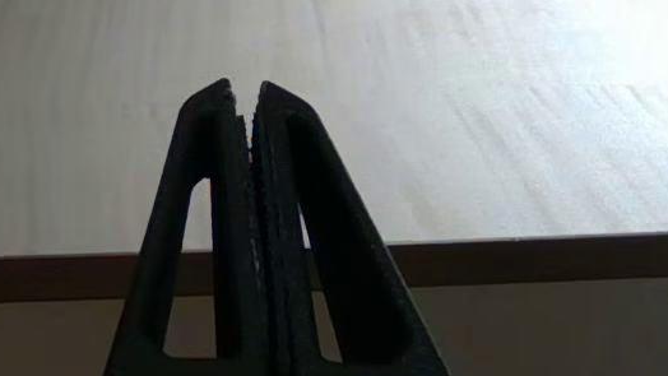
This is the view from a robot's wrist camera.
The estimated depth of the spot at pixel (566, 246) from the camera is 25.1 cm.
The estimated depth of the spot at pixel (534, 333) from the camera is 27.4 cm.
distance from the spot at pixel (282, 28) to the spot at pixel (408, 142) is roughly 7.4 cm
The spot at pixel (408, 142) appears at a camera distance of 27.3 cm.
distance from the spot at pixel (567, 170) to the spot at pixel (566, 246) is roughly 3.0 cm
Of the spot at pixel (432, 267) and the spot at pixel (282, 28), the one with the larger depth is the spot at pixel (282, 28).
